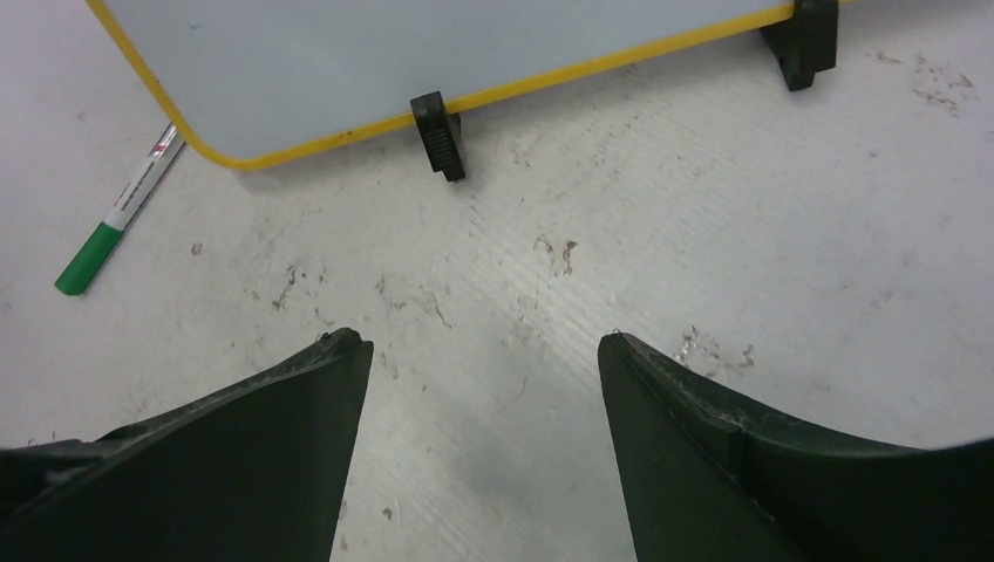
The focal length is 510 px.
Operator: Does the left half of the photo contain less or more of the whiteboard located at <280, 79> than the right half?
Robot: More.
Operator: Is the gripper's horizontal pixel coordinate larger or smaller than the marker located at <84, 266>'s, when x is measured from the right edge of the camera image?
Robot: Smaller.
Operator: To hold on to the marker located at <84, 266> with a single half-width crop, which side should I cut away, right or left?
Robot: Right.
